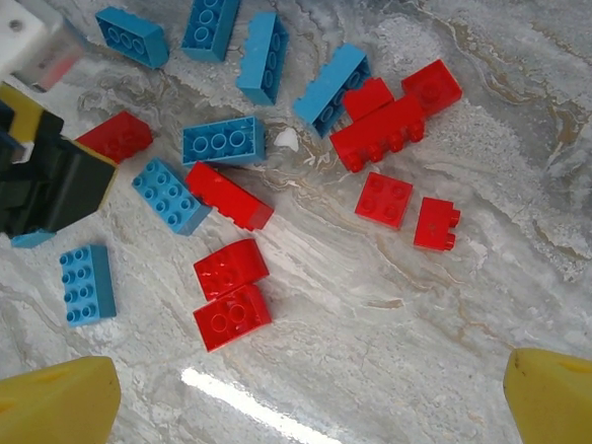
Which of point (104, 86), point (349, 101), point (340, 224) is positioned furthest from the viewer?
point (104, 86)

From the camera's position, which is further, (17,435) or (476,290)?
(476,290)

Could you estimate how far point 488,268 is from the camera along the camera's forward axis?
0.262 meters

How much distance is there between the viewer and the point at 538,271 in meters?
0.252

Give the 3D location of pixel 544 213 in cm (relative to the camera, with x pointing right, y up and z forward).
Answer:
(16.5, 0.6, 25.6)

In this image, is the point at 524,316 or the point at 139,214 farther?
the point at 139,214

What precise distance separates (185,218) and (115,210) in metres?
0.088

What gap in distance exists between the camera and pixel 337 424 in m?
0.275

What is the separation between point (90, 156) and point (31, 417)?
214 mm

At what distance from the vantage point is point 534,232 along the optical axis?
0.257 meters

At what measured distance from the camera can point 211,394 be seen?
1.002ft

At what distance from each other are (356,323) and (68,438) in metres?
0.224

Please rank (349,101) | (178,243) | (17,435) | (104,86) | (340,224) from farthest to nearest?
(104,86) → (178,243) → (340,224) → (349,101) → (17,435)

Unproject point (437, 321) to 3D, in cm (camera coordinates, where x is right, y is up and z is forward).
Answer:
(9.6, -6.8, 26.6)

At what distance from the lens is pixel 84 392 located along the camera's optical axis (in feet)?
0.270

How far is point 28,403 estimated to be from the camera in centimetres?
6.9

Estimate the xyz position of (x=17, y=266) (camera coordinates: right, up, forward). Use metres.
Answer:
(-0.266, -0.042, 0.383)

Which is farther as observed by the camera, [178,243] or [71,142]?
[178,243]

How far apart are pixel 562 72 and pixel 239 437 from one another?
0.349 m

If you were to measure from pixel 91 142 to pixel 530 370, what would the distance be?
1.159ft

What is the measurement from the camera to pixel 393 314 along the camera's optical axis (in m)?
0.275

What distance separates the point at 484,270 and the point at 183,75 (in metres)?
0.298

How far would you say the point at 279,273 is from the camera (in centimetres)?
30.5
